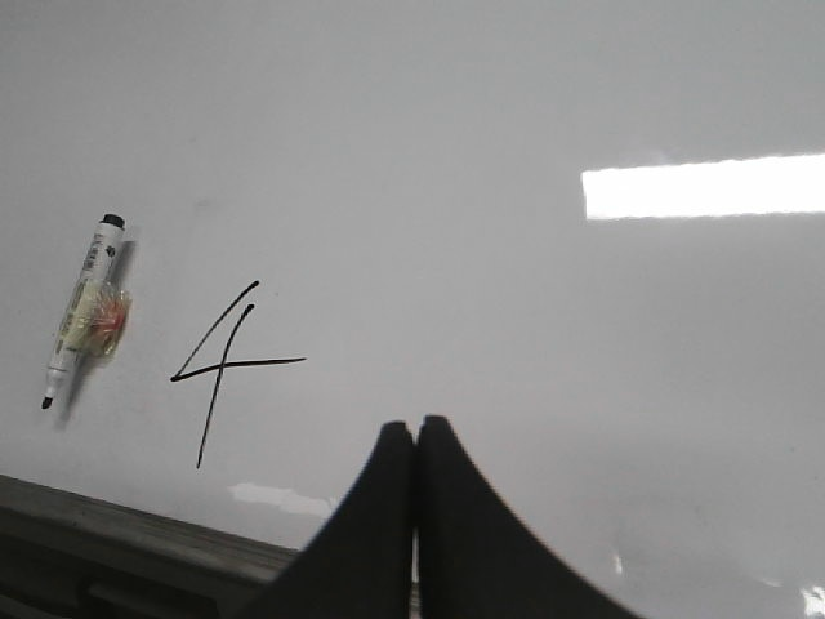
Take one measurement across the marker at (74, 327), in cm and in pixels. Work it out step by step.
True span ~ 13.3 cm
Edges: (45, 407), (116, 215)
Span in the image = sqrt((116 - 45)**2 + (407 - 215)**2) = 205 px
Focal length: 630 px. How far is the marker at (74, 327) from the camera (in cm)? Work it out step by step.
Distance = focal length * true span / span in the image = 630 * 13.3 / 205 = 40.9 cm
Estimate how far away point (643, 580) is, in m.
0.257
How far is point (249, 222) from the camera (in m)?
0.414
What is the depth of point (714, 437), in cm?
26.3
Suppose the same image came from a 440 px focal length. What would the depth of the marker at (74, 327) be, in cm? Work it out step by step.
Distance = focal length * true span / span in the image = 440 * 13.3 / 205 = 28.5 cm
